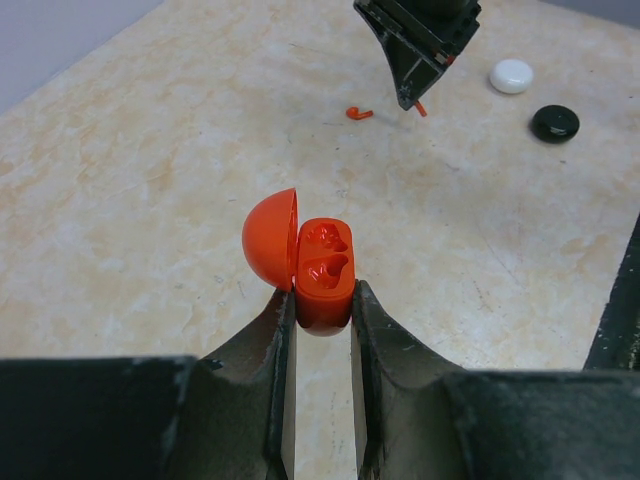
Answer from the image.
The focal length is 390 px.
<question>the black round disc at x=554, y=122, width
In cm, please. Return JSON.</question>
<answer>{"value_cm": 4.7}</answer>
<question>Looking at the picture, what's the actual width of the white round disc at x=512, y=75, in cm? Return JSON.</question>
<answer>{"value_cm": 5.0}</answer>
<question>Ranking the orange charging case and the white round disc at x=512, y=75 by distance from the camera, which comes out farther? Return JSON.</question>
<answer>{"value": "white round disc"}</answer>
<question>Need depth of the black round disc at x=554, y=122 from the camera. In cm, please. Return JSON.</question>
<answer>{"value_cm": 42.9}</answer>
